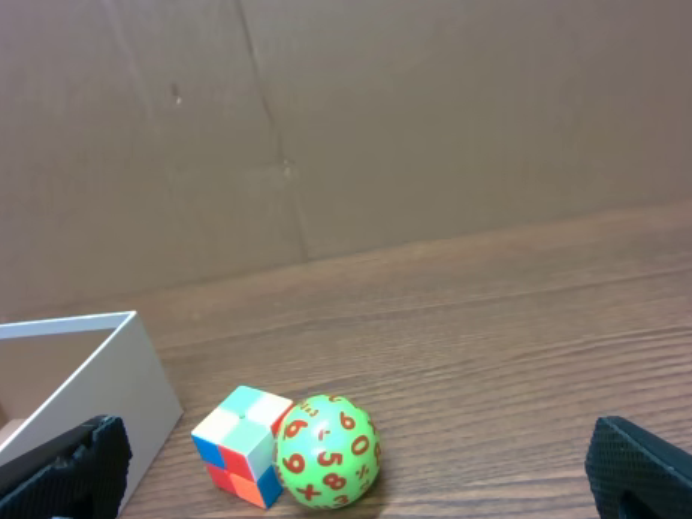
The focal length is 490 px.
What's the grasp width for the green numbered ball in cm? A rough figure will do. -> I'd estimate 6 cm.
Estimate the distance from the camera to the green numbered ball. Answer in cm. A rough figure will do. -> 27 cm, roughly.
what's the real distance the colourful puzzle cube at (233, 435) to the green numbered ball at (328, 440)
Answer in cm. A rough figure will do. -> About 7 cm.
